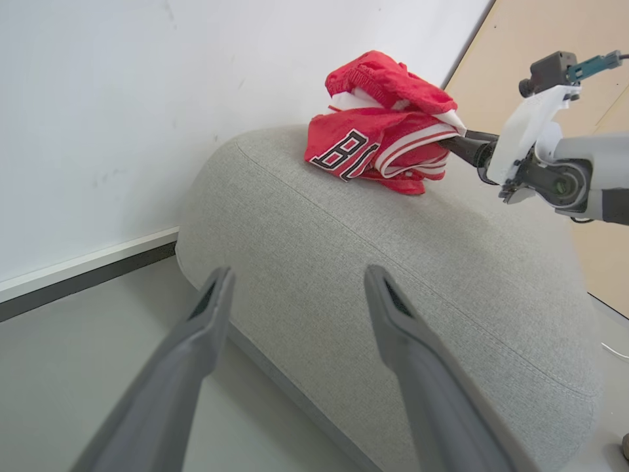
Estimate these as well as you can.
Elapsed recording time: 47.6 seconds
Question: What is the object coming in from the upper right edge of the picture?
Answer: A robot arm with a gripper

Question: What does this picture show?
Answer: A robot arm is handling a piece of fabric on top of a padded piece of furniture in a room.

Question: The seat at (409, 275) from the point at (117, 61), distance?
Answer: 41.3 cm

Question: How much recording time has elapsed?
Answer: The elapsed recording time is 47.6 seconds.

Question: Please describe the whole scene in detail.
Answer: A robot arm reaches in from the right and holds a bunched-up red garment with white trim on a rounded grey upholstered piece of furniture. Behind it is a pale wall with a white baseboard, and the floor is grey. Two dark gripper fingers, out of focus, extend into the view from the bottom.

